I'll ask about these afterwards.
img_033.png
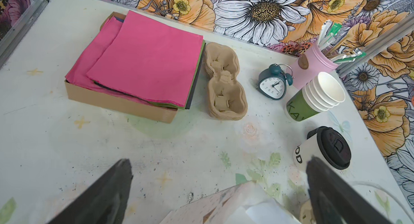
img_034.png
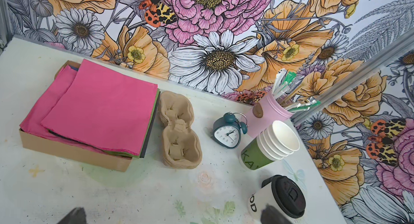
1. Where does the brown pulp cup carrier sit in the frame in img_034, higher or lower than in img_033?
lower
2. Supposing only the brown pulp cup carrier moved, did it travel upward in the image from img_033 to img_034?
no
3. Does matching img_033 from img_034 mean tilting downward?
yes
